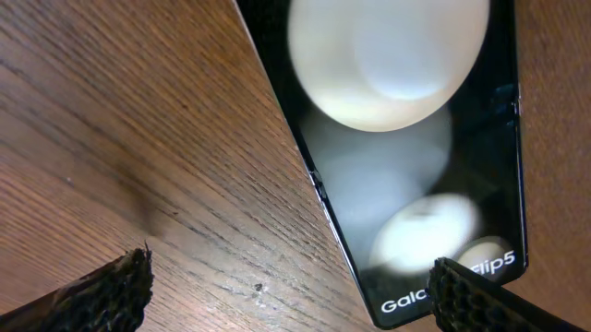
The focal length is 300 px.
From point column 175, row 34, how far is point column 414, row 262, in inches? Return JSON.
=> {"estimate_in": 4.6}
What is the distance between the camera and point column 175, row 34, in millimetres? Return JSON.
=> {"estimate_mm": 83}
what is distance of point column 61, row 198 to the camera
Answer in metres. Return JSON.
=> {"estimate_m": 0.096}
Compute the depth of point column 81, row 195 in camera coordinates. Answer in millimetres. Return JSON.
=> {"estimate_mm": 97}
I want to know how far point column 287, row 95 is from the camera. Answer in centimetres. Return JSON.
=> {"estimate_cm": 8.7}
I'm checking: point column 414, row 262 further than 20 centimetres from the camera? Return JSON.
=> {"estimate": false}
